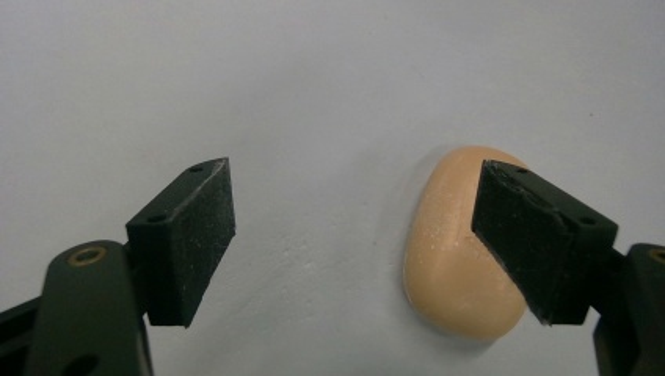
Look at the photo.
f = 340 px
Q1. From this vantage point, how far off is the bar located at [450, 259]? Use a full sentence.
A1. Measured from the camera, the bar located at [450, 259] is 5.8 in away.

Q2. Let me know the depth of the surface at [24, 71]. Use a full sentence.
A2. Relative to the camera, the surface at [24, 71] sits at a depth of 7.8 in.

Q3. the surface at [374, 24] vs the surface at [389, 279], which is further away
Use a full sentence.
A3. Of the surface at [374, 24] and the surface at [389, 279], the more remote from the camera is the surface at [374, 24].

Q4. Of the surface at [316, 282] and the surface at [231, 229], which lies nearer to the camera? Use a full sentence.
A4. Weighing the surface at [316, 282] against the surface at [231, 229] for camera distance, the nearer is the surface at [231, 229].

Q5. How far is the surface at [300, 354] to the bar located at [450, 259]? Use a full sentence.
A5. A straight line from the surface at [300, 354] to the bar located at [450, 259] would be 3.1 in long.

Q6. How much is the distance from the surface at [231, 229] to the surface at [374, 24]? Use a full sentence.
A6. Measured in 3D, the distance from the surface at [231, 229] to the surface at [374, 24] is 7.1 in.

